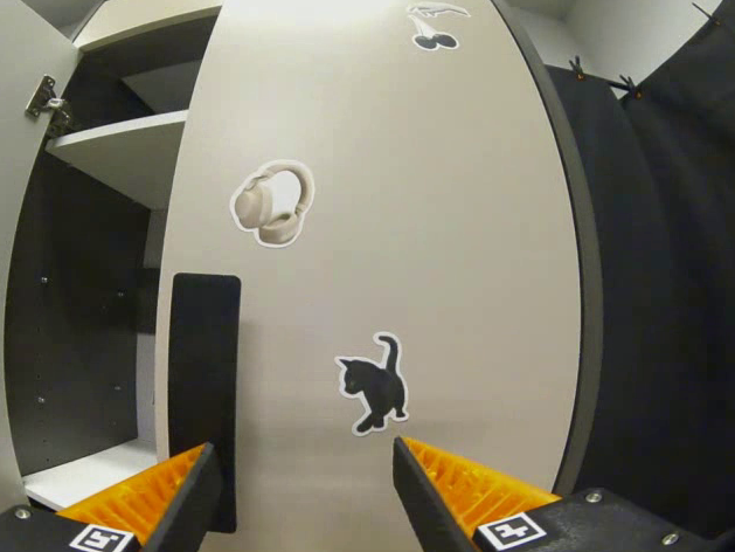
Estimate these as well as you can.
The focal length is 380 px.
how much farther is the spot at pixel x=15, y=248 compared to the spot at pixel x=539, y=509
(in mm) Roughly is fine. 182 millimeters
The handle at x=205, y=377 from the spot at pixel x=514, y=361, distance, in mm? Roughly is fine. 169 millimeters
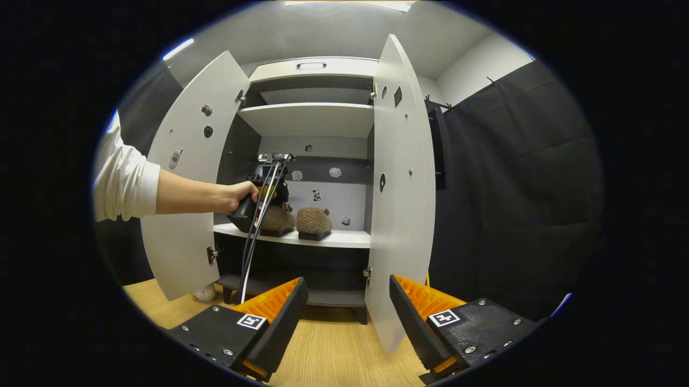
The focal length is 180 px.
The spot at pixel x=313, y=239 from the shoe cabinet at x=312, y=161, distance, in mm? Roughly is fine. 432 millimeters
